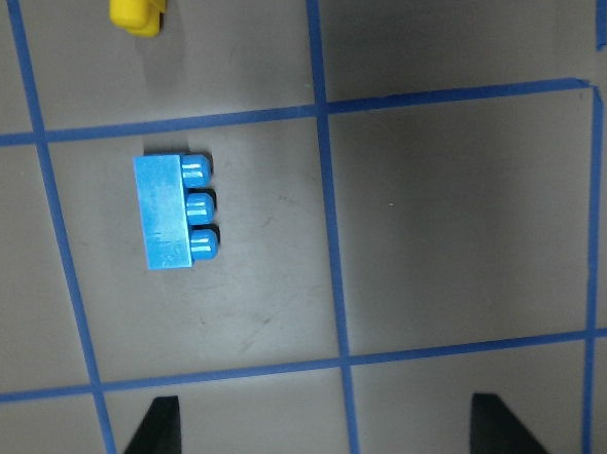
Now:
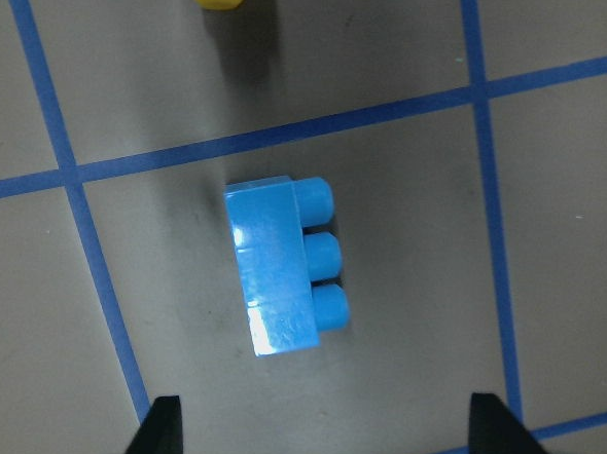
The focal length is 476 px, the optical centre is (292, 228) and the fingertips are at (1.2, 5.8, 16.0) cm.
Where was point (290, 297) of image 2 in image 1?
[173, 232]
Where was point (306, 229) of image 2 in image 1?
[189, 188]
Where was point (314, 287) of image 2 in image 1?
[194, 229]
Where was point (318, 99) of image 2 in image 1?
[208, 102]
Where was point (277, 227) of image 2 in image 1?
[167, 185]
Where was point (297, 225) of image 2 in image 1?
[180, 185]
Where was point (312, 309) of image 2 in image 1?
[188, 242]
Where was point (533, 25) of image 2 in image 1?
[360, 66]
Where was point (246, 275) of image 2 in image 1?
[145, 214]
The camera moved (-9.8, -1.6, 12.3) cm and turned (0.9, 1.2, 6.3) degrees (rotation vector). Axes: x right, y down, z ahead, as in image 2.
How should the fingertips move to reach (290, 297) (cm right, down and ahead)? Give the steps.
Match in image 1: (173, 232)
Lens distortion: small
Without the rotation = (173, 232) rotated by (-0.9, -1.2, -6.3) degrees = (164, 253)
Parallax in x = 164 - 290 = -126 px
Pixels from centre = 164 - 292 = -128 px
Depth = (focal length * move right - pixels from centre * move ahead) / parallax = (476 * (-9.8) - (-128) * 12.3) / (-126) = (-4664.8 - (-1574.4)) / (-126) = -3090.4 / (-126) = 24.5 cm
Right of the camera = (x - centre x) * depth / focal length = (290 - 292) * 24.5 / 476 = -0.1 cm
Down from the camera = (y - centre y) * depth / focal length = (297 - 228) * 24.5 / 476 = 3.6 cm
Offset = (right, down, depth) - fingertips = (-0.1, 3.6, 24.5) - (1.2, 5.8, 16.0) = (-1.3, -2.2, 8.5) cm
Between the fingers? no
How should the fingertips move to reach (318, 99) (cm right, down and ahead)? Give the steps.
Match in image 1: (208, 102)
Lens distortion: small
Without the rotation = (208, 102) rotated by (-0.9, -1.2, -6.3) degrees = (185, 120)
Parallax in x = 185 - 318 = -133 px
Pixels from centre = 185 - 292 = -107 px
Depth = (focal length * move right - pixels from centre * move ahead) / parallax = (476 * (-9.8) - (-107) * 12.3) / (-133) = (-4664.8 - (-1316.1)) / (-133) = -3348.7 / (-133) = 25.2 cm
Right of the camera = (x - centre x) * depth / focal length = (318 - 292) * 25.2 / 476 = 1.4 cm
Down from the camera = (y - centre y) * depth / focal length = (99 - 228) * 25.2 / 476 = -6.8 cm
Offset = (right, down, depth) - fingertips = (1.4, -6.8, 25.2) - (1.2, 5.8, 16.0) = (0.2, -12.6, 9.2) cm
Between the fingers? no
